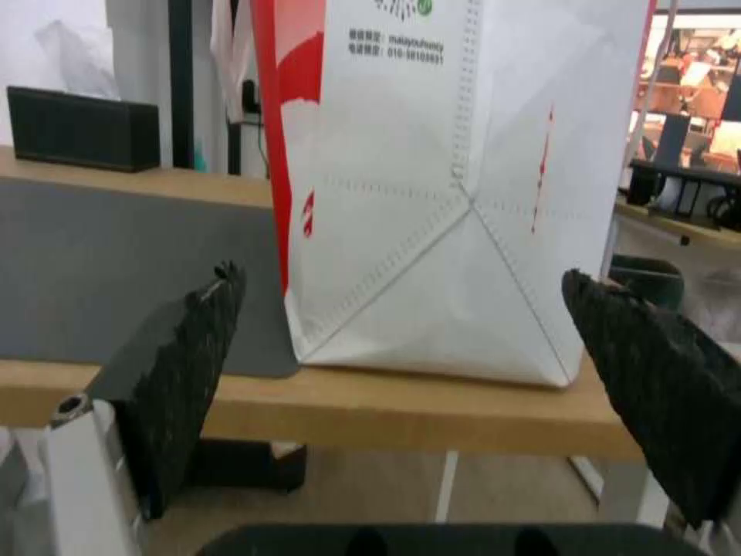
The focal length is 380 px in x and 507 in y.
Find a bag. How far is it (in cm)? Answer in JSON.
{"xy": [446, 133], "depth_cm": 22.6}
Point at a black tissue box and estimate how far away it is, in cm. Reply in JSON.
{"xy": [60, 128], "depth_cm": 69.0}
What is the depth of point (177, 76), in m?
0.909
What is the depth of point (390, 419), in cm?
22.7
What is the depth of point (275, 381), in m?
0.238
